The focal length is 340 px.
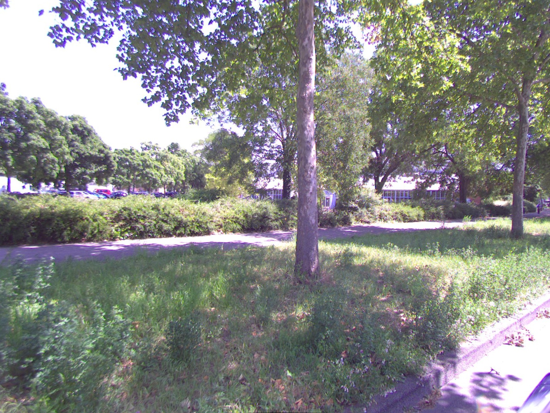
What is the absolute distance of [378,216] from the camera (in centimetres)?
2010

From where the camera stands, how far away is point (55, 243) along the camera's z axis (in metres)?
9.76

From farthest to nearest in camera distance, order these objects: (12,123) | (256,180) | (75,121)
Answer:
(75,121) > (12,123) > (256,180)

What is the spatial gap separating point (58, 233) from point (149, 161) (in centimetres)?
4860

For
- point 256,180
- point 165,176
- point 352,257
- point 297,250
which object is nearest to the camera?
point 297,250

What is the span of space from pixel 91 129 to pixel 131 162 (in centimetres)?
1520

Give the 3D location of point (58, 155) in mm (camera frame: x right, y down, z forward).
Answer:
(-18969, -4298, 30619)

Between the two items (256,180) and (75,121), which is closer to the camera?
(256,180)

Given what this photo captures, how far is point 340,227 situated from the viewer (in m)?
16.6

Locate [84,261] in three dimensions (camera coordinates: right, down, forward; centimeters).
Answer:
(-366, 101, 672)

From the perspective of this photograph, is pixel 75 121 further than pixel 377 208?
Yes

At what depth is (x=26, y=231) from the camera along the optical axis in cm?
943

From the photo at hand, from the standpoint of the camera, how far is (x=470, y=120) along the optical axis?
1645cm

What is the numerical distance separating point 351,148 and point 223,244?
935cm

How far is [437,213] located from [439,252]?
704 inches

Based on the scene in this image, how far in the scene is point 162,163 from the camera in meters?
67.4

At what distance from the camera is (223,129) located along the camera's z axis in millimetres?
23160

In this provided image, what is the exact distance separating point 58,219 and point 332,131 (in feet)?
36.5

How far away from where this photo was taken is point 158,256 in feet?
24.4

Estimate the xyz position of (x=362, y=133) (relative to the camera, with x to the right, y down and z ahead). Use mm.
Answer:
(5110, -4062, 19642)

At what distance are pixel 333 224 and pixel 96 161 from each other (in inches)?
1281

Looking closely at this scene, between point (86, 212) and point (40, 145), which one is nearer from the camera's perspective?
point (86, 212)

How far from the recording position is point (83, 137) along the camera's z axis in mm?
37484
